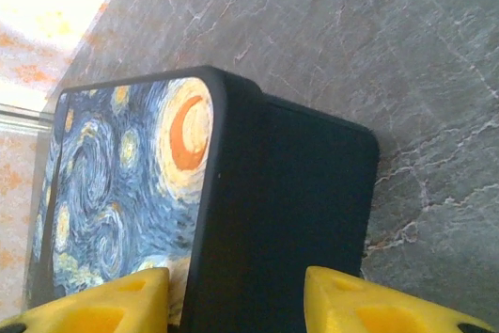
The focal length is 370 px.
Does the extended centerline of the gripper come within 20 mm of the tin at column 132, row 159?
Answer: Nope.
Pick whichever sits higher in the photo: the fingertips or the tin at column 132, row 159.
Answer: The tin at column 132, row 159.
